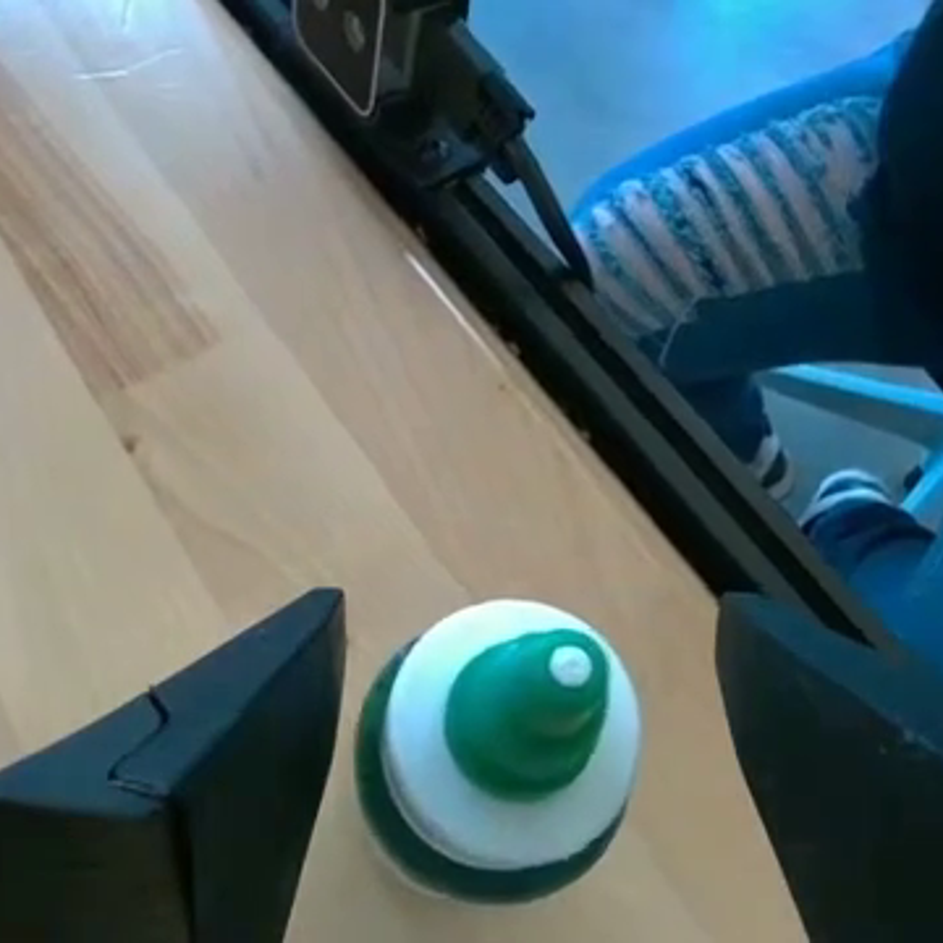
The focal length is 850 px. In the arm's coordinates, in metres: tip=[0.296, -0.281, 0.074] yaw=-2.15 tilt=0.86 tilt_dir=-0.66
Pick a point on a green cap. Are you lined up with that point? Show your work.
Green cap: at (506, 747)
Going straight down, the gripper lands at: (529, 627)
Offset right in the image ≈ -0.007 m
Offset up in the image ≈ -0.020 m
Image right, in the arm's axes = (cos(yaw), sin(yaw)) = (cos(-2.15), sin(-2.15)) = (-0.547, -0.837)
Image up, in the arm's axes = (-sin(yaw), cos(yaw)) = (0.837, -0.547)
Move = offset right * image right + offset up * image up = -0.007 * (-0.547, -0.837) + (-0.020) * (0.837, -0.547) = (-0.013, 0.017) m
New position = tip + move = (0.296, -0.281) + (-0.013, 0.017) = (0.283, -0.264) m
Length of the move = sqrt((-0.013)^2 + 0.017^2) = 0.021 m
Lined up (within 0.02 m)? 0.021 >= 0.02, so no
